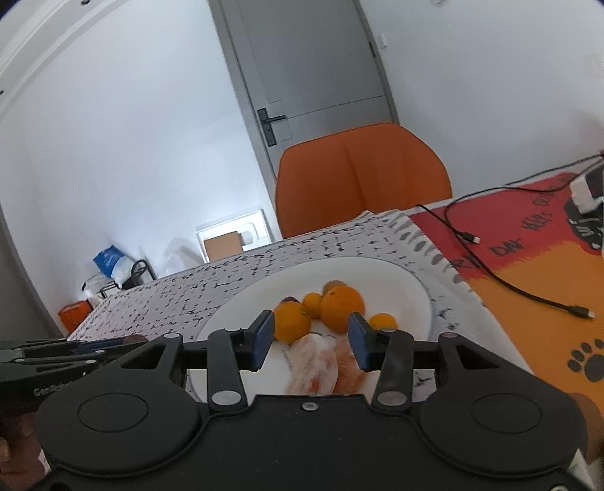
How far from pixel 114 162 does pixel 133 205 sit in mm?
346

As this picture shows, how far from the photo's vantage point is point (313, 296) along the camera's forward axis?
0.897 feet

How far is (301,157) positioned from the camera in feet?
2.38

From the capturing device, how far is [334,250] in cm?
40.2

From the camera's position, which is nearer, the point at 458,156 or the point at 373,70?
the point at 458,156

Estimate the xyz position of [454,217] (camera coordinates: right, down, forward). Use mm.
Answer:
(229, -50, 405)

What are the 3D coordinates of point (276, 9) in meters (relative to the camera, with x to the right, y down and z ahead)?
(-0.198, -1.440, 1.227)

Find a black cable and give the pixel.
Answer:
[502,281]

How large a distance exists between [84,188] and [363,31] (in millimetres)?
2187

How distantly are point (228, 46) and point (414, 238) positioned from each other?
1.64 metres

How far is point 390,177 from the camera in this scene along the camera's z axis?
2.423 feet

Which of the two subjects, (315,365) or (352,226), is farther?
(352,226)

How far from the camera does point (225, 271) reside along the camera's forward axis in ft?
1.51

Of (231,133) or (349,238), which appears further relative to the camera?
(231,133)

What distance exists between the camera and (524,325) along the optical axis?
183 millimetres

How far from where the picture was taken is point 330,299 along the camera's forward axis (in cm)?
23.8

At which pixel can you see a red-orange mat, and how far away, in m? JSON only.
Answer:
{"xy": [529, 257], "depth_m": 0.256}

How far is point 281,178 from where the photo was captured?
2.300 ft

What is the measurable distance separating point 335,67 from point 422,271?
154.8 centimetres
